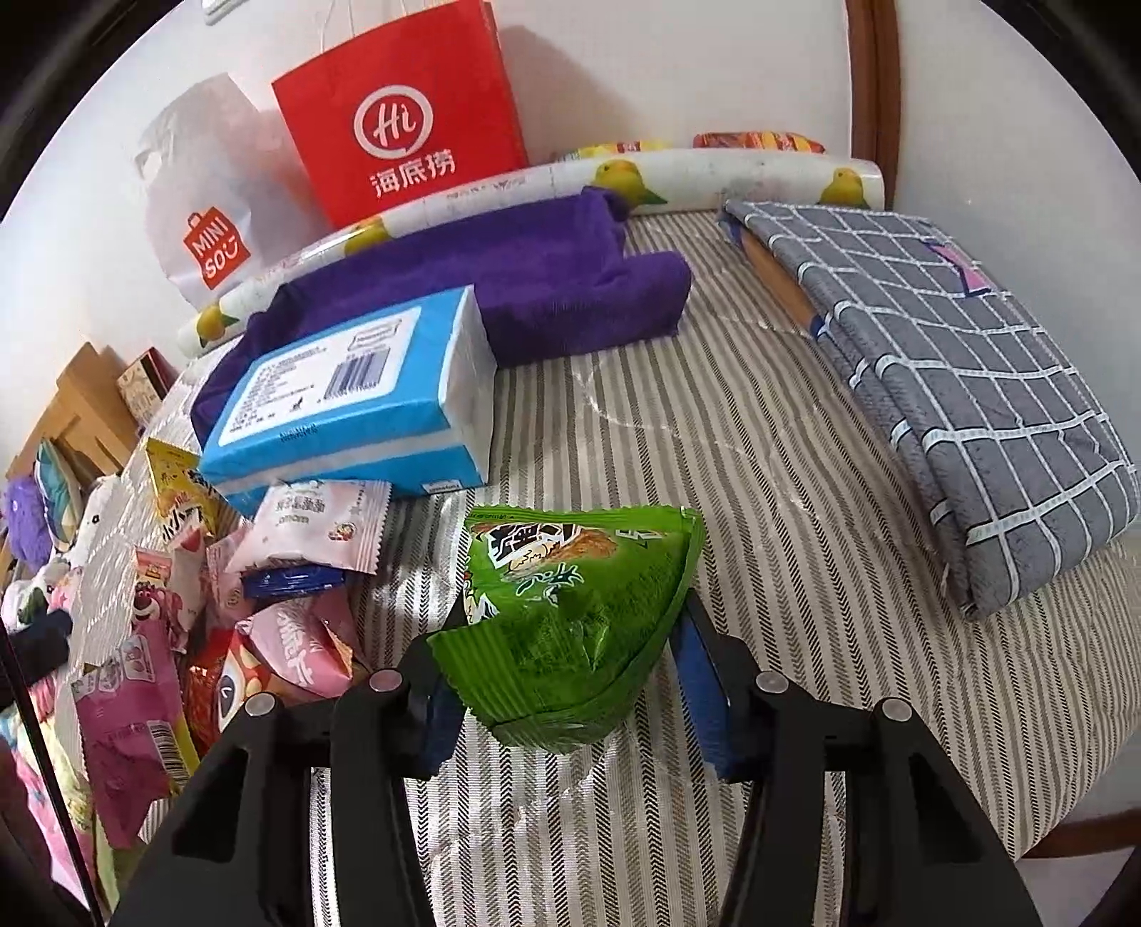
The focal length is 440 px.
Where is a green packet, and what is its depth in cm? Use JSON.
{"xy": [572, 600], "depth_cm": 8.6}
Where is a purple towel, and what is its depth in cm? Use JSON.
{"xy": [548, 268], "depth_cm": 30.8}
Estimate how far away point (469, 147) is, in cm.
33.1
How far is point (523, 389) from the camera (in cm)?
23.5
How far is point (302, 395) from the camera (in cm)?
16.9
